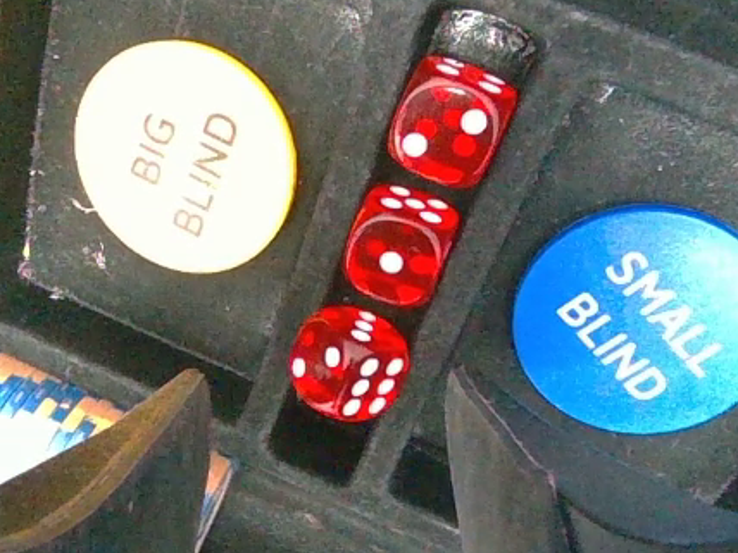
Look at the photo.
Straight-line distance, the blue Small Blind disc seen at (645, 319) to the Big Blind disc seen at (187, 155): 0.096 metres.
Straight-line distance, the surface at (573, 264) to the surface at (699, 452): 0.052 metres.
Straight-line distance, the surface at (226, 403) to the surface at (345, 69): 0.078 metres.
